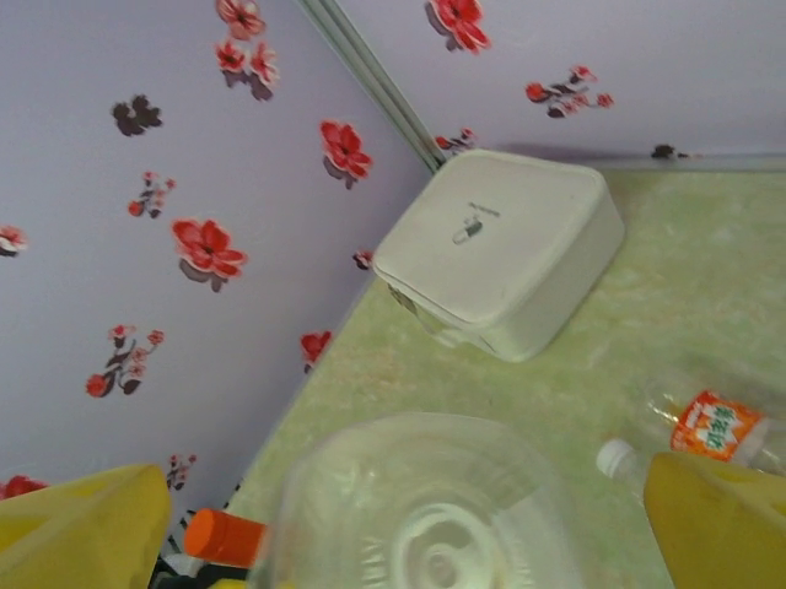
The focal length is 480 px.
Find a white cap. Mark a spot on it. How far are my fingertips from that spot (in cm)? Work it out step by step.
Where the fingertips would meet: pixel (405, 482), depth ≈ 9.3 cm
White cap: pixel (615, 450), depth ≈ 39.2 cm
Ahead = object depth − fingertip depth = 39.2 − 9.3 = 29.9 cm
Right of the fingertips ≈ 17.9 cm
Down from the fingertips ≈ 9.2 cm
Straight-line distance = √(ahead² + right² + down²) = √(29.9² + 17.9² + 9.2²) = 36.0 cm
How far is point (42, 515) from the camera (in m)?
0.071
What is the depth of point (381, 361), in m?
0.675
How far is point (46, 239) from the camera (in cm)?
56.2
